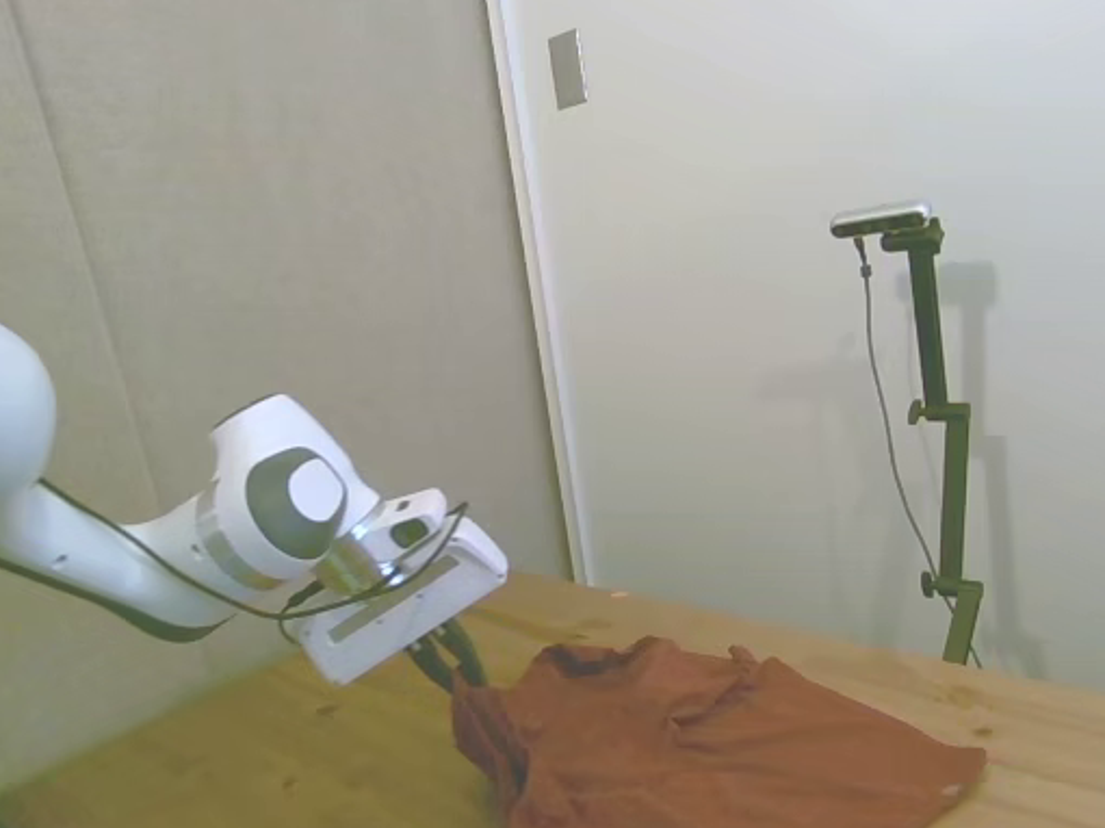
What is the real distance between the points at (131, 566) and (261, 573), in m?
0.10
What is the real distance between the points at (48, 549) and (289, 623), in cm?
24.7
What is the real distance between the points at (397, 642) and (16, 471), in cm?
37.6
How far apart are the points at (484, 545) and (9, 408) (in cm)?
39.8
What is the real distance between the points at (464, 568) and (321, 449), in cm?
16.4
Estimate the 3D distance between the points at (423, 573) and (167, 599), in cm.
21.1
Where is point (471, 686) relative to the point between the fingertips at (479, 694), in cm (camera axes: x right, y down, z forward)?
-0.6, -1.3, -1.6
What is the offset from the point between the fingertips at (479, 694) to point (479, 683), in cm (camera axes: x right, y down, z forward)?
0.2, -1.5, -1.6
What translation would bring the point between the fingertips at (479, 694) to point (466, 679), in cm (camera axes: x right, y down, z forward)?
-1.0, -1.9, -1.9
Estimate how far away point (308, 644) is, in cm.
79.3
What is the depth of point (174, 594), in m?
0.66
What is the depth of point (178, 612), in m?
0.66
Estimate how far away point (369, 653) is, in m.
0.80
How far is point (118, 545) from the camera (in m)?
0.65
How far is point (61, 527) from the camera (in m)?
0.60
